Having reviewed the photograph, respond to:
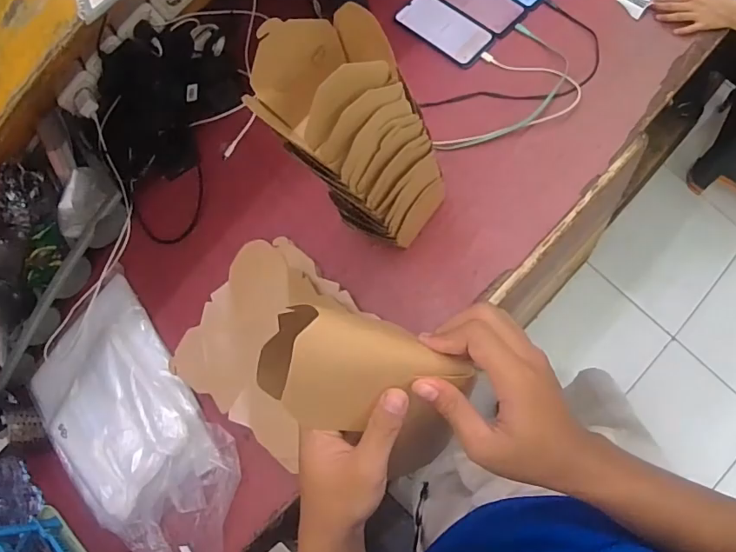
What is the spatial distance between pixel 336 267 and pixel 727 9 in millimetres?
721

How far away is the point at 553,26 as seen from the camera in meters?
0.735

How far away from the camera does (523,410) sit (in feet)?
1.002

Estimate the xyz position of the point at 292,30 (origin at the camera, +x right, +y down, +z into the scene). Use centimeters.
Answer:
(-7.8, -21.8, 44.9)

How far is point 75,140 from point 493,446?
0.862 m

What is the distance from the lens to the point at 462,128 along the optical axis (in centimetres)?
74.0

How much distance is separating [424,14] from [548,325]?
2.962ft

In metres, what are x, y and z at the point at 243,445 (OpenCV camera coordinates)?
(-0.188, 0.243, 0.735)

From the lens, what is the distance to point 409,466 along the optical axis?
41.2cm

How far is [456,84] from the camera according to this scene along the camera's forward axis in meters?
0.756

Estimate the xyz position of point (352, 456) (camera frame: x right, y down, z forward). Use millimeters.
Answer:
(-14, 113, 325)

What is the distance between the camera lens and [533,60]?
733mm

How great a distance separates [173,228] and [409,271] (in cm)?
39.1

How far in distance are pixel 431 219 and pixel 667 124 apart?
89.9cm

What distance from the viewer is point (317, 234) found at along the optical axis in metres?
0.764

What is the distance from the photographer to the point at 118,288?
32.30 inches

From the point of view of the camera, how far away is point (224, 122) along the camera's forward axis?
0.839m

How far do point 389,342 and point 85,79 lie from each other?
0.781 meters
